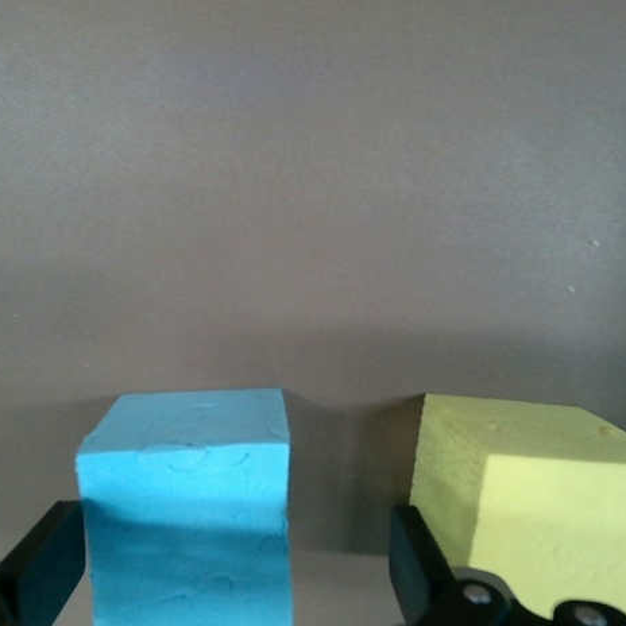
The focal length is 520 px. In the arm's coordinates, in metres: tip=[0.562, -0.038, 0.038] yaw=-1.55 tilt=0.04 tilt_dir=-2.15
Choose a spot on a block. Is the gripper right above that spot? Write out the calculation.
Block: at (184, 471)
Spot straight below the gripper: (241, 515)
Offset right in the image ≈ -0.015 m
Offset up in the image ≈ 0.021 m
Image right, in the arm's axes = (cos(yaw), sin(yaw)) = (cos(-1.55), sin(-1.55)) = (0.021, -1.000)
Image up, in the arm's axes = (-sin(yaw), cos(yaw)) = (1.000, 0.021)
Move = offset right * image right + offset up * image up = -0.015 * (0.021, -1.000) + 0.021 * (1.000, 0.021) = (0.021, 0.015) m
Goal = tip + move = (0.562, -0.038) + (0.021, 0.015) = (0.583, -0.023) m
Distance to move = sqrt(0.021^2 + 0.015^2) = 0.026 m
Lined up (within 0.02 m)? 0.026 >= 0.02, so no
